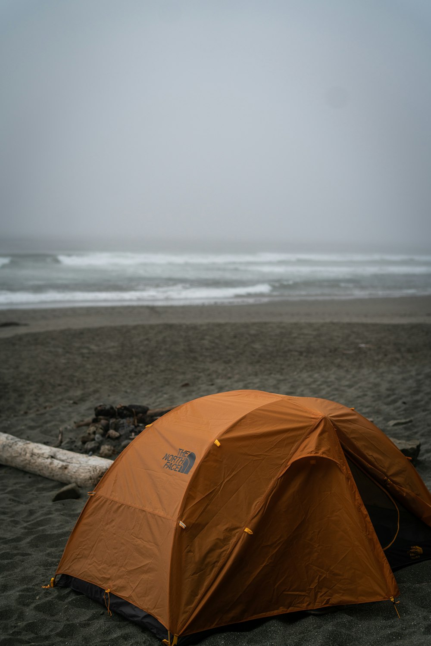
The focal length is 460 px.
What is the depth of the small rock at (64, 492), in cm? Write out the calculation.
Endpoints: (52, 499), (81, 495)
Actual size ≈ 34.9 cm
Size in the image = √((81 − 52)² + (499 − 495)²) = 29 px
Depth = focal length × actual size / size in the image = 460 × 34.9 / 29 = 553.6 cm
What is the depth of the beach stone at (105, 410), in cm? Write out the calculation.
Endpoints: (94, 410), (116, 412)
Actual size ≈ 36.0 cm
Size in the image = √((116 − 94)² + (412 − 410)²) = 22 px
Depth = focal length × actual size / size in the image = 460 × 36.0 / 22 = 752.7 cm
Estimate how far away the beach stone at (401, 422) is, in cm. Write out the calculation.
Endpoints: (387, 424), (412, 420)
Actual size ≈ 38.7 cm
Size in the image = √((412 − 387)² + (424 − 420)²) = 25 px
Depth = focal length × actual size / size in the image = 460 × 38.7 / 25 = 712.1 cm
